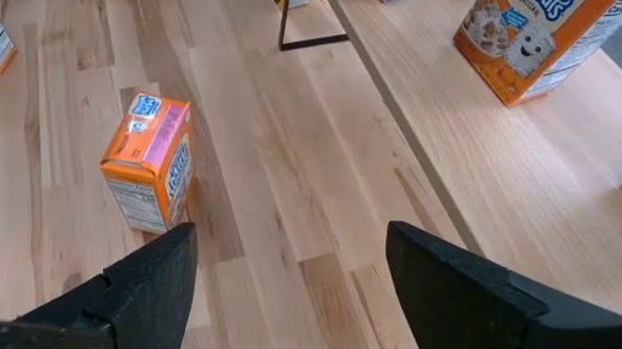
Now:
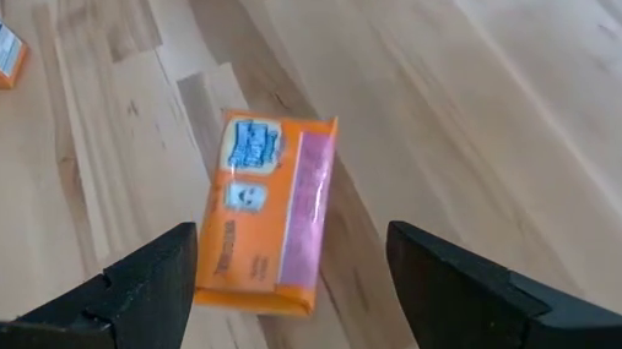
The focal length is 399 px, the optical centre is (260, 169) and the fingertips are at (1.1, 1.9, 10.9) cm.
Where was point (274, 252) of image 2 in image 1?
[144, 148]
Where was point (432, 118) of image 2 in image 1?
[276, 135]
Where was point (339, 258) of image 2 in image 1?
[199, 205]
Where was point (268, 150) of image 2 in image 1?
[152, 108]
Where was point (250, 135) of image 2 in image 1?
[146, 101]
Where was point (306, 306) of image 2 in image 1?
[154, 173]
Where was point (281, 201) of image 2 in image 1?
[153, 130]
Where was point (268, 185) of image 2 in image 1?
[148, 123]
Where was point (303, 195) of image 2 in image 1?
[163, 129]
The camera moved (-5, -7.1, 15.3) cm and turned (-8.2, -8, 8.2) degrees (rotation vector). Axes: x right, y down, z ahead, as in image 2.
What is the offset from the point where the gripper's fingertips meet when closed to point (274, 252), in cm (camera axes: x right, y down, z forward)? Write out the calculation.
In image 1: (144, 148)
Lens distortion: small
Without the rotation = (144, 148) rotated by (8.2, 8, -8.2) degrees = (195, 104)
Parallax in y = 104 − 252 = -148 px
Pixels from centre = 104 − 169 = -65 px
Depth = (focal length × move down − pixels from centre × move ahead) / parallax = (399 × (-7.1) − (-65) × 15.3) / (-148) = (-2832.9 − (-994.5)) / (-148) = -1838.4 / (-148) = 12.4 cm
Right of the camera = (x − centre x) × depth / focal length = (274 − 260) × 12.4 / 399 = 0.4 cm
Down from the camera = (y − centre y) × depth / focal length = (252 − 169) × 12.4 / 399 = 2.6 cm
From the fingertips = (right, down, depth) − fingertips = (0.4, 2.6, 12.4) − (1.1, 1.9, 10.9) = (-0.7, 0.7, 1.5) cm
Is that point where the fingertips would close? maybe
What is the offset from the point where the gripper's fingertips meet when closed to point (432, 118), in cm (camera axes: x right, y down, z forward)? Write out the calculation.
In image 1: (276, 135)
Lens distortion: small
Without the rotation = (276, 135) rotated by (8.2, 8, -8.2) degrees = (324, 69)
Parallax in x = 324 − 432 = -108 px
Pixels from centre = 324 − 260 = 64 px
Depth = (focal length × move right − pixels from centre × move ahead) / parallax = (399 × (-5) − 64 × 15.3) / (-108) = (-1995 − 979.2) / (-108) = -2974.2 / (-108) = 27.5 cm
Right of the camera = (x − centre x) × depth / focal length = (432 − 260) × 27.5 / 399 = 11.9 cm
Down from the camera = (y − centre y) × depth / focal length = (118 − 169) × 27.5 / 399 = -3.5 cm
From the fingertips = (right, down, depth) − fingertips = (11.9, -3.5, 27.5) − (1.1, 1.9, 10.9) = (10.8, -5.4, 16.6) cm
Is that point where the fingertips would close? no
